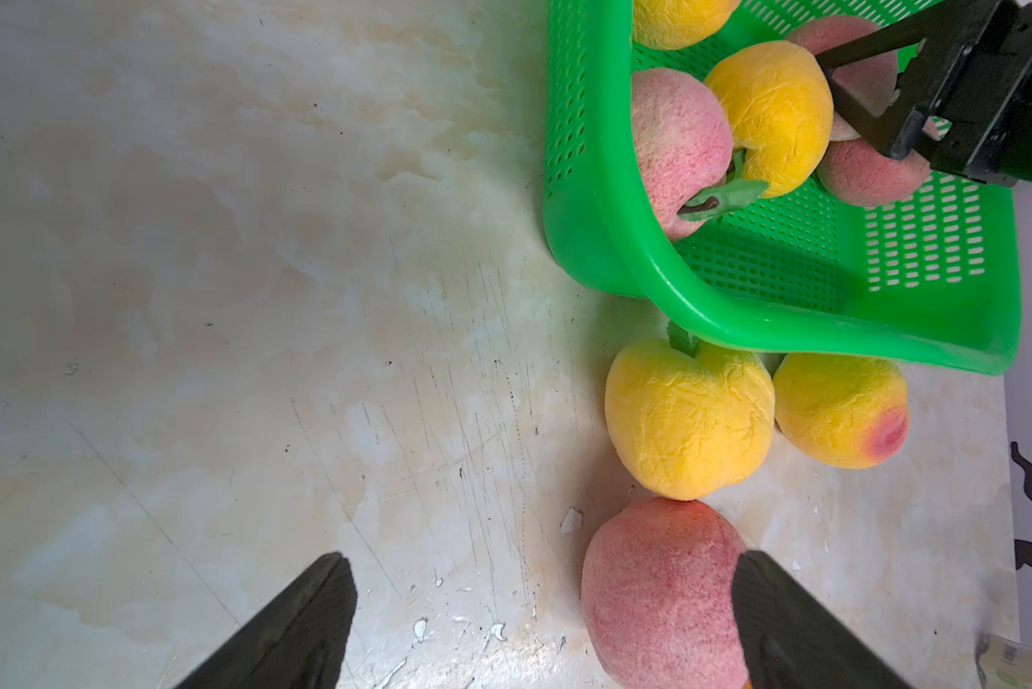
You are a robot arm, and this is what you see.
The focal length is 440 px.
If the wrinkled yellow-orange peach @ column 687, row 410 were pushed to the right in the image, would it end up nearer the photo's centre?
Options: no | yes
no
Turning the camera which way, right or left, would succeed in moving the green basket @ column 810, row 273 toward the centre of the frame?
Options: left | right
right
